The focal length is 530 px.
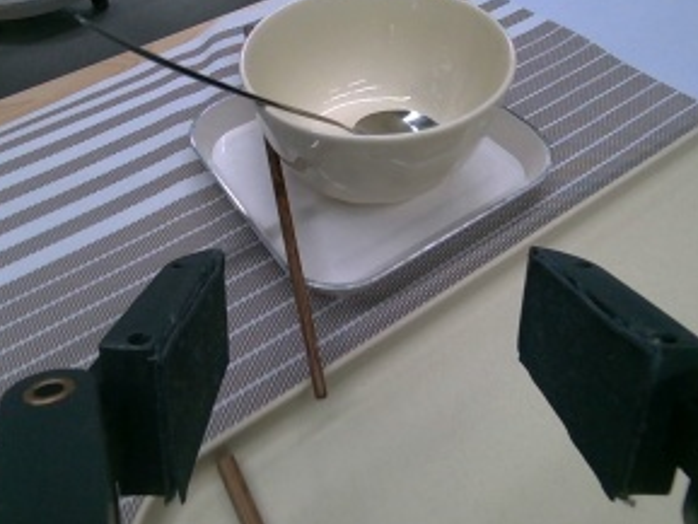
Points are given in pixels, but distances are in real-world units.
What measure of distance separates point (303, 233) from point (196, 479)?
120mm

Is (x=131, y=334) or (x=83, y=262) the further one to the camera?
(x=83, y=262)

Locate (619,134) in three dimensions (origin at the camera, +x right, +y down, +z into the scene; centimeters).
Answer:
(15.0, -7.1, 29.8)

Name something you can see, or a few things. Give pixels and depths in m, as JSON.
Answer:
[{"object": "bowl", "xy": [377, 85], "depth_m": 0.288}, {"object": "plate", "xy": [484, 172], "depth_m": 0.276}, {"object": "brown chopstick", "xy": [293, 266], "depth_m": 0.221}]

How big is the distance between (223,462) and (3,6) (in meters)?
1.719

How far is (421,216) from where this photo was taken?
0.852ft

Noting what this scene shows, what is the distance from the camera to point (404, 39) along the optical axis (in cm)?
27.6

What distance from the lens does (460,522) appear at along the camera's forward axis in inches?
7.04

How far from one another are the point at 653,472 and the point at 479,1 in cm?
38.7

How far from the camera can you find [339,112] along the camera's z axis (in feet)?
0.937

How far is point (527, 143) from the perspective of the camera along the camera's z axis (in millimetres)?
274

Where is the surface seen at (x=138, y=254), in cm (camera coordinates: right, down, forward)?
(-10.3, -0.4, 25.2)

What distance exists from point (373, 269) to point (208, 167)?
0.101m

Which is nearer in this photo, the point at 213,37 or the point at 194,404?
the point at 194,404

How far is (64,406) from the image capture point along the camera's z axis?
6.3 cm

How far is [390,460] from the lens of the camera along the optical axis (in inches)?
7.51

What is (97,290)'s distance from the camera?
240mm
